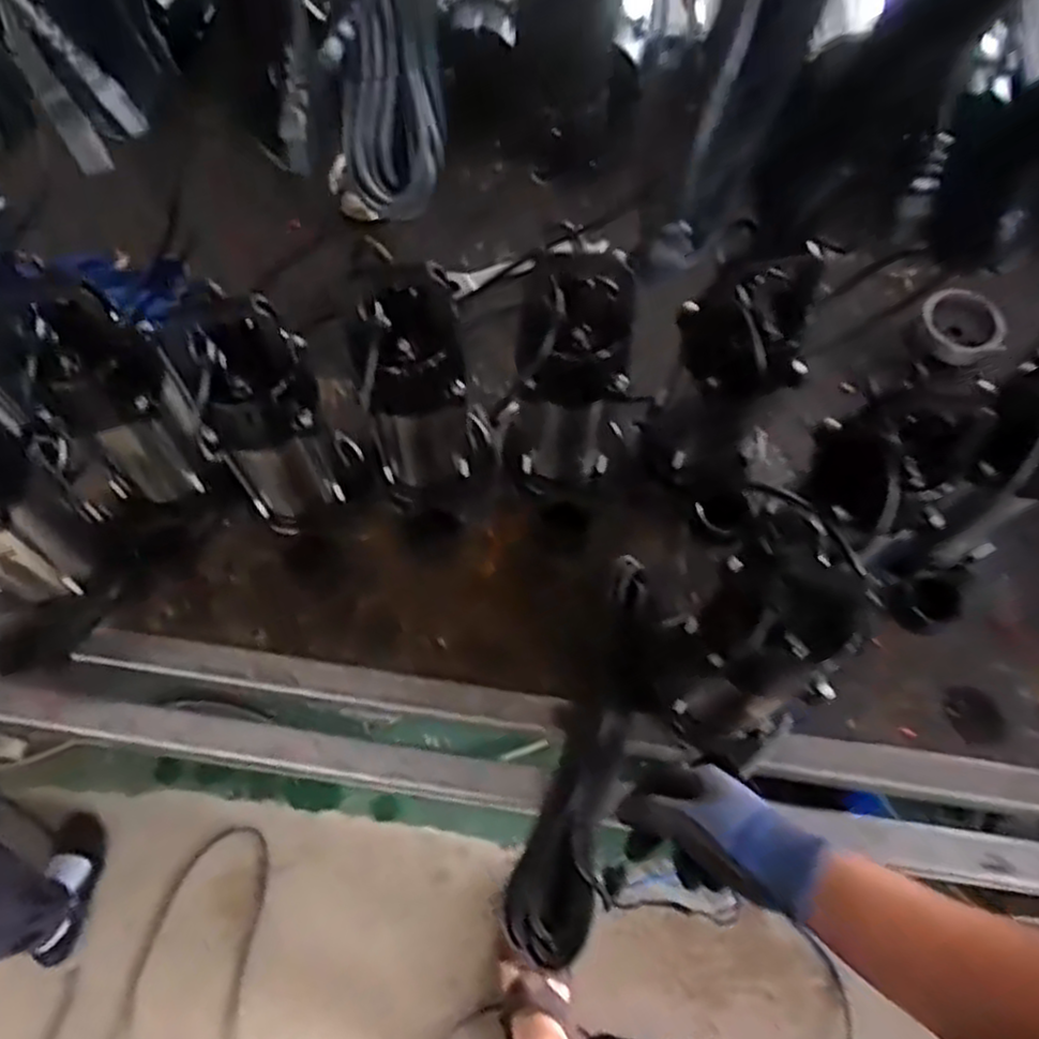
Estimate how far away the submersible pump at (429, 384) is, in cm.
70.8
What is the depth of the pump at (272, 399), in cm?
67.9
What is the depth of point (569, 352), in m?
0.661
